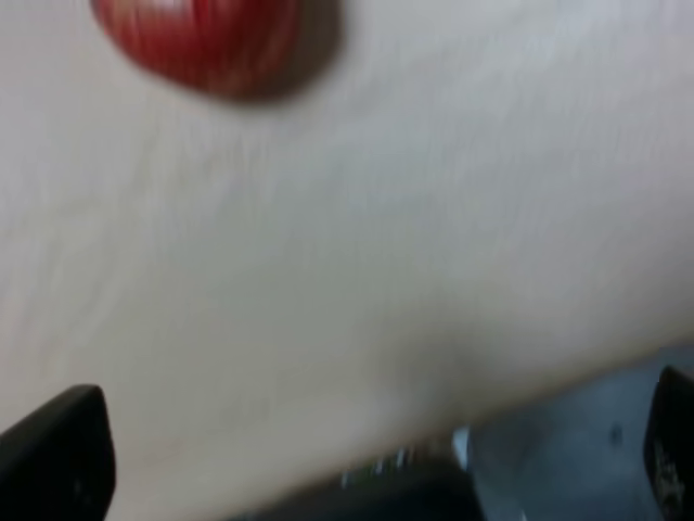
What's the range from the camera to the spot at column 30, row 119? Reply in plain English.
Answer:
It's roughly 28.6 cm from the lens.
distance from camera to the spot at column 320, row 333? Reply in plain English.
Answer:
It's about 29.2 cm away.
How far from the spot at column 320, row 333 is the spot at column 161, row 419? Reply in plain English.
Answer:
8.2 cm
How far apart, point to point, are the spot at column 104, row 344 and the spot at column 662, row 282? Reply in plain English.
Answer:
Around 24.4 cm, point to point.
I'd like to know the distance between the spot at column 460, row 132 and the spot at column 480, row 203. Reply in plain English.
Answer:
Roughly 3.1 cm in a straight line.
Along the viewing direction, how far away is the spot at column 104, row 344? Reply in plain English.
Answer:
Looks like 29.5 cm.
How far is the spot at column 480, row 203 from where the picture was taken? Reply in plain English.
Answer:
Its depth is about 28.4 cm.
What's the camera depth reading for the spot at column 662, row 282? Reply in plain English.
Answer:
Roughly 28.5 cm from the viewpoint.
